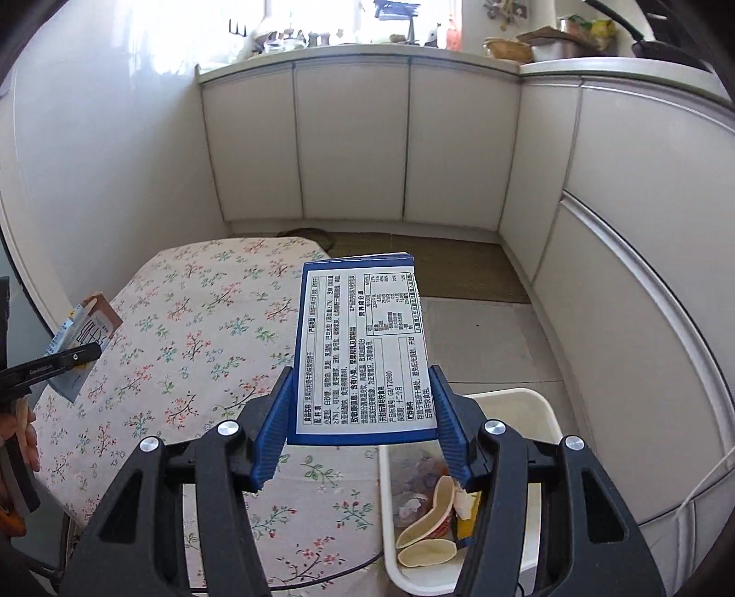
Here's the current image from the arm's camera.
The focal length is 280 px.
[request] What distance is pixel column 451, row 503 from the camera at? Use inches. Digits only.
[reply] 13
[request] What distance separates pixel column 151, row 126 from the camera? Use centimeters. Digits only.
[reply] 58
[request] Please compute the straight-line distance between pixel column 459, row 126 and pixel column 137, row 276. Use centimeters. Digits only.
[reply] 109
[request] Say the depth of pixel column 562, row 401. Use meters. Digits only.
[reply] 0.55
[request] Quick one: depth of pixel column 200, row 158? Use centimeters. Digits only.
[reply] 90
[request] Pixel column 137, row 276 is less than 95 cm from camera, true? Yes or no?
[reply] yes
